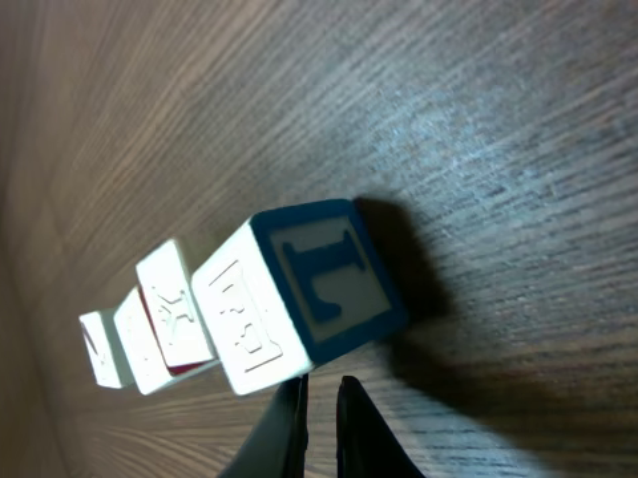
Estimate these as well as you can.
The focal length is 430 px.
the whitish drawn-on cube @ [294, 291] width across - 0.04 metres.
